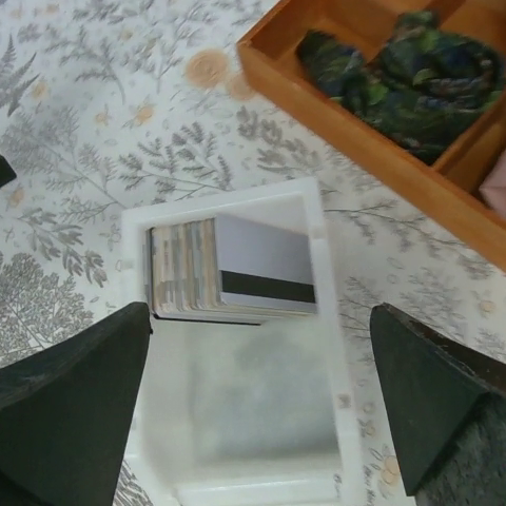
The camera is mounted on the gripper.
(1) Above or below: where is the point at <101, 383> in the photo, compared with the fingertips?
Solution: Below
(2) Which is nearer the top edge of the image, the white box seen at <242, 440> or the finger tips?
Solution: The finger tips
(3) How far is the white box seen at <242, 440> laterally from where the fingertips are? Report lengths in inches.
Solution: 0.5 to the left
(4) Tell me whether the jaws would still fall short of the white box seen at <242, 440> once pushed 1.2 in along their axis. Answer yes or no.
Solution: No
